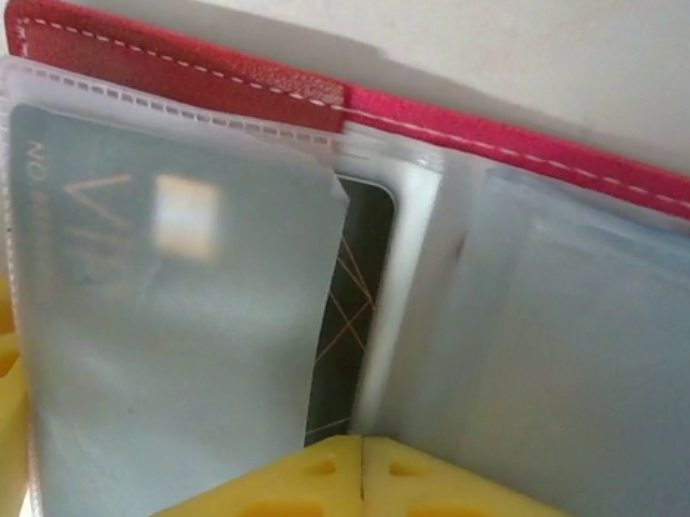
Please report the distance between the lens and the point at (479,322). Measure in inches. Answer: I'd estimate 3.2 inches.
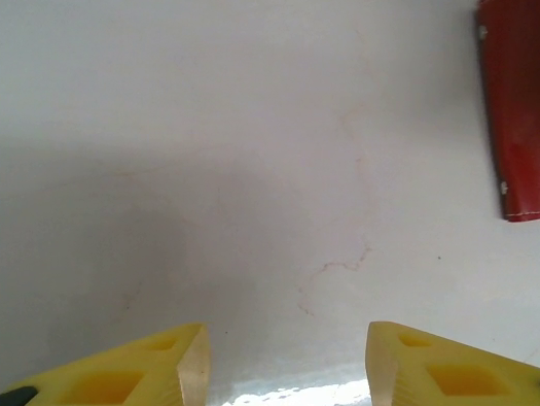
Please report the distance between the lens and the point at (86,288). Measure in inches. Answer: I'd estimate 5.0 inches.
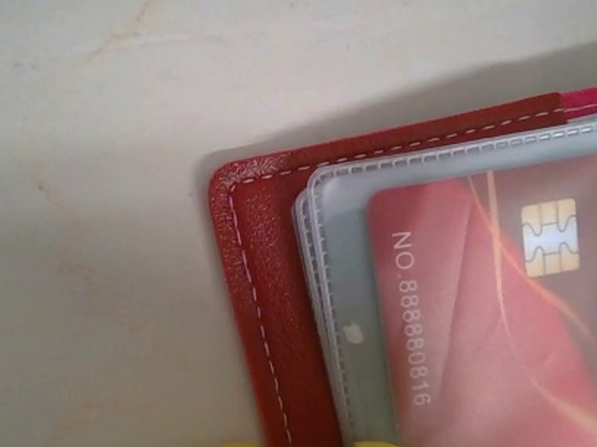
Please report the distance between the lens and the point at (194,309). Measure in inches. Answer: I'd estimate 3.5 inches.
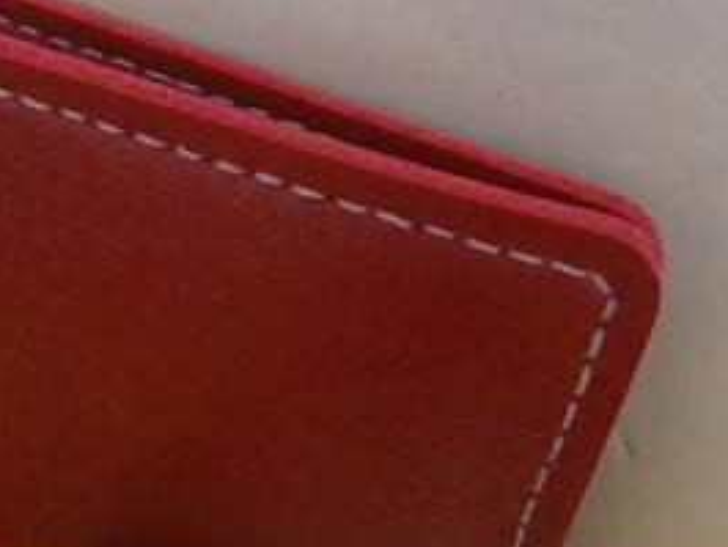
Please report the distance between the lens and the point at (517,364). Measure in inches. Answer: I'd estimate 3.0 inches.
